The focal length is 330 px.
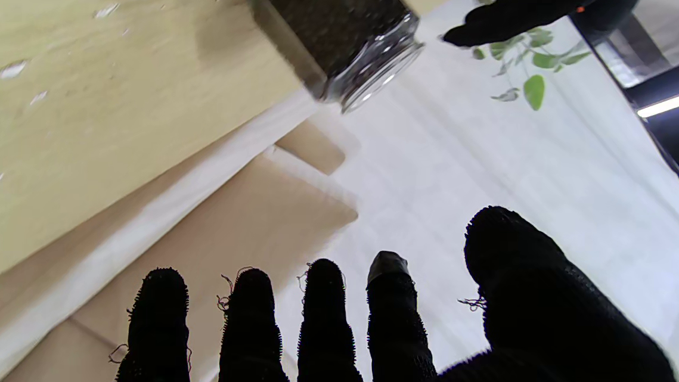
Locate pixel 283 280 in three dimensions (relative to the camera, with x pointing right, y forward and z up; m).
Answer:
(-0.095, 0.543, -0.152)

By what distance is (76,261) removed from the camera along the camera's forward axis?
1.537 feet

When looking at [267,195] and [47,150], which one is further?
[267,195]

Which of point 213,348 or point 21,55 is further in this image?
point 213,348

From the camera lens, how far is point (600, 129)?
3.264 feet

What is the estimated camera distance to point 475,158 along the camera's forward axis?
0.773m

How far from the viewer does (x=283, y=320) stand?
0.523 meters

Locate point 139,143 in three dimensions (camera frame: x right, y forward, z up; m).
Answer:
(-0.249, 0.392, 0.059)

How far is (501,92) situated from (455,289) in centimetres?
57.1

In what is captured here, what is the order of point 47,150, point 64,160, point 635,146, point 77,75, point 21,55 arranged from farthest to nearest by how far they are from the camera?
point 635,146 > point 64,160 > point 47,150 > point 77,75 > point 21,55

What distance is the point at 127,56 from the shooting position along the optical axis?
0.258m

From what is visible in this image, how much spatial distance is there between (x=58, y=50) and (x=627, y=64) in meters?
3.634

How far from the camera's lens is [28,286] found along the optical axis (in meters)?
0.442

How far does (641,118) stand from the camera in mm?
1054

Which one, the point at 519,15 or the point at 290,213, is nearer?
the point at 519,15

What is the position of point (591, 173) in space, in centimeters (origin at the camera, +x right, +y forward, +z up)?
(67.5, 91.0, 4.7)

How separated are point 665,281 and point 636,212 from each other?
0.186m

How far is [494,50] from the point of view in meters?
0.974

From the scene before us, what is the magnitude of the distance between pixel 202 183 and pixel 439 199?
47.0 centimetres

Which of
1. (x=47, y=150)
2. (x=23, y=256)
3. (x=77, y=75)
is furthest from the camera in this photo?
(x=23, y=256)

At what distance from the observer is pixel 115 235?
0.489 m

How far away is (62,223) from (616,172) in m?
1.272

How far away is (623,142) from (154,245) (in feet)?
4.179
